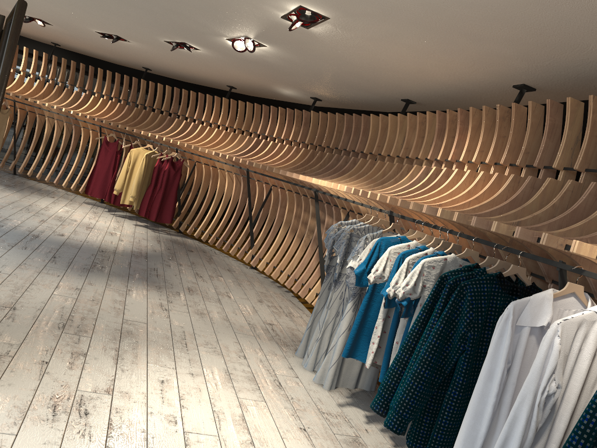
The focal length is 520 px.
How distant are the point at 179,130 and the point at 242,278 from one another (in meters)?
3.63

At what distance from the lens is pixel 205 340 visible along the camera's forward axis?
4229mm

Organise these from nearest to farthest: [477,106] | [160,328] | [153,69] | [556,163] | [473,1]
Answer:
[473,1]
[556,163]
[160,328]
[477,106]
[153,69]

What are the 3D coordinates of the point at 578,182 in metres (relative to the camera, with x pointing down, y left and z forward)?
(-0.21, -1.80, 3.32)

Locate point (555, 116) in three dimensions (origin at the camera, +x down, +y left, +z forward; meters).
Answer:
(-0.69, -1.81, 3.64)

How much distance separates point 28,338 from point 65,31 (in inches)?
272

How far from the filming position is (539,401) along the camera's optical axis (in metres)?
2.03

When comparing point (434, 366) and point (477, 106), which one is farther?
point (477, 106)

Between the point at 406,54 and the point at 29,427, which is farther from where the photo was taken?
the point at 406,54

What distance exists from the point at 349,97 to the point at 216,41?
2.00 metres

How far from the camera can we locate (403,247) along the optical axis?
3492 millimetres

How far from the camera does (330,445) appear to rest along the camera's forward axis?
3.10 m

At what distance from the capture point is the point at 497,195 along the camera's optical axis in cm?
381

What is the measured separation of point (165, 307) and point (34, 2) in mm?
4862

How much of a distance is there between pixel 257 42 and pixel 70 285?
3.10 m

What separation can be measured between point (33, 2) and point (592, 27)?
6865mm

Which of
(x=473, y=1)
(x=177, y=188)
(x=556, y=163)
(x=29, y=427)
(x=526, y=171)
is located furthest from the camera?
(x=177, y=188)

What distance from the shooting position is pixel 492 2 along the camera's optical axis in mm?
3008

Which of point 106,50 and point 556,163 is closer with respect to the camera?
point 556,163

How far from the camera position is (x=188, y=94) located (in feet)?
39.3

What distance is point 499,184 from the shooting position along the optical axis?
4.02 m

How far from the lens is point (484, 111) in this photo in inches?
170

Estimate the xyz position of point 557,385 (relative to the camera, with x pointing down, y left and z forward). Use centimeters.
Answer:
(67, -103, 205)
